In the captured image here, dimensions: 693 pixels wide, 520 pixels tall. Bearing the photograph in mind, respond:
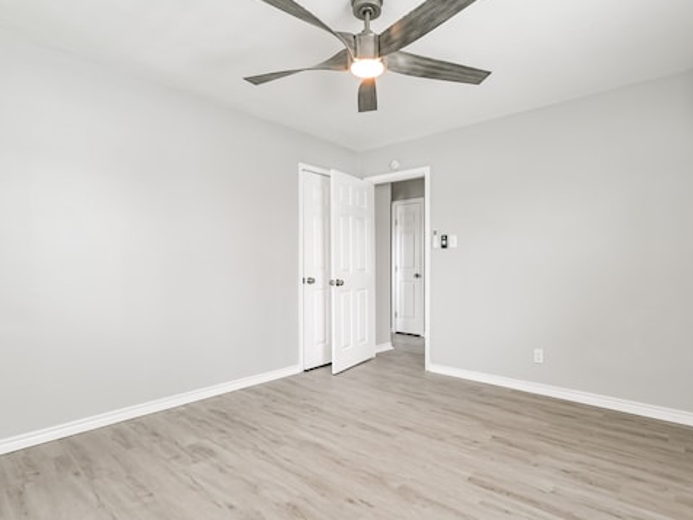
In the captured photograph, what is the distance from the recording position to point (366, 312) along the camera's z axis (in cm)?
469

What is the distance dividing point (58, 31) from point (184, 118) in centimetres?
96

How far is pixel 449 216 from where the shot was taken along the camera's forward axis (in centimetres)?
406

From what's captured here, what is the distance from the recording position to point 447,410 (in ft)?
10.1

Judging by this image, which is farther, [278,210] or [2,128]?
[278,210]

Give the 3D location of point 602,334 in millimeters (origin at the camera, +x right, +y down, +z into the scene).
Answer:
(2074, 601, 3060)

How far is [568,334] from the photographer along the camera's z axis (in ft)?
10.6

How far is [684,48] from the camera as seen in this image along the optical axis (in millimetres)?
2441

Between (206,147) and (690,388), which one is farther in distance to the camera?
(206,147)

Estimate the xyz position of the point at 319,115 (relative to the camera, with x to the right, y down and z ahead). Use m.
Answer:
(-0.25, -1.38, 3.77)

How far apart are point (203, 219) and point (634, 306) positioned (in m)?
3.58

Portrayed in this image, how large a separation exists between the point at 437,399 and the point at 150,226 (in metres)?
2.74

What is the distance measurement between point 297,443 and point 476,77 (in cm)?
248

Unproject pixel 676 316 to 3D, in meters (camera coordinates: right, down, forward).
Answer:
(2.42, 0.42, 2.74)

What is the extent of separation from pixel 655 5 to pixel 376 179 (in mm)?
3044

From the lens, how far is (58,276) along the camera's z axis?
2710 mm

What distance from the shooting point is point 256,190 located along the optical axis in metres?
3.85

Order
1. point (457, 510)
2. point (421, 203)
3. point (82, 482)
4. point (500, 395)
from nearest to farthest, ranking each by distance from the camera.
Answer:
point (457, 510) → point (82, 482) → point (500, 395) → point (421, 203)

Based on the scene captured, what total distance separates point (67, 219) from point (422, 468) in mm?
2807

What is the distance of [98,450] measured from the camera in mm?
2527

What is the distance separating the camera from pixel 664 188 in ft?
9.18

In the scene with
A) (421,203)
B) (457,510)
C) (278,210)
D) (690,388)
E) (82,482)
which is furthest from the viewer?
(421,203)

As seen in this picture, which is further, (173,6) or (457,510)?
(173,6)
